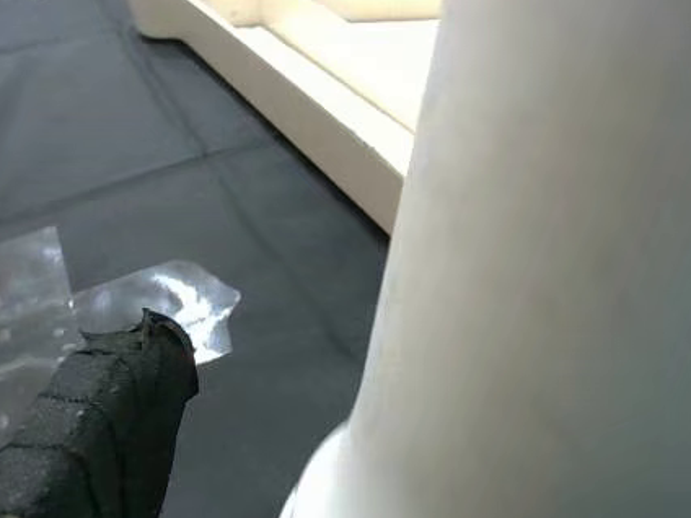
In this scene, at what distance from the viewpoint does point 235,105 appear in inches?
13.88

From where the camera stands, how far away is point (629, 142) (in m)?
0.060

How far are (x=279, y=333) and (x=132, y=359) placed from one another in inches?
5.63

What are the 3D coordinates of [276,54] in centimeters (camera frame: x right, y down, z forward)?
(-3.9, -11.3, 36.8)

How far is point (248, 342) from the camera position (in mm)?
222

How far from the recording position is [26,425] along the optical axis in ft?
0.226

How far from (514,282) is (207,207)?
230 mm

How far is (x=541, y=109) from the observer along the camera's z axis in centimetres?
6.5

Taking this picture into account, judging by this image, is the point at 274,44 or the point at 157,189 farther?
the point at 274,44

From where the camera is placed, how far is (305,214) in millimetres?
275

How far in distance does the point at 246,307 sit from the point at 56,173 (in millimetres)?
143

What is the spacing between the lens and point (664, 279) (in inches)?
2.46

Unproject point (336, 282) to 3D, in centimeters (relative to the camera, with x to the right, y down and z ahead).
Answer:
(-0.4, 0.9, 24.1)

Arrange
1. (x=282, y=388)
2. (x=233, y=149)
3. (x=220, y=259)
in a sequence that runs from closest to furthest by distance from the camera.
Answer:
(x=282, y=388) < (x=220, y=259) < (x=233, y=149)

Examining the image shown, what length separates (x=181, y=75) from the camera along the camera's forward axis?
0.386 m

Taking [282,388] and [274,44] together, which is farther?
[274,44]

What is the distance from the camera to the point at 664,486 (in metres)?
0.066

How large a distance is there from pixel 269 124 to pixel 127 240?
10.0cm

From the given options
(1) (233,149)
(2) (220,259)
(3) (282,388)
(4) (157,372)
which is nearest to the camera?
(4) (157,372)

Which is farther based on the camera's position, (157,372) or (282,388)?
(282,388)

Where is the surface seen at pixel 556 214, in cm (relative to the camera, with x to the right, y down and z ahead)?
(2.1, -0.4, 6.5)

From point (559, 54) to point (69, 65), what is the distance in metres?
0.406

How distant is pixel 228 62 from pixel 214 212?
0.379 ft
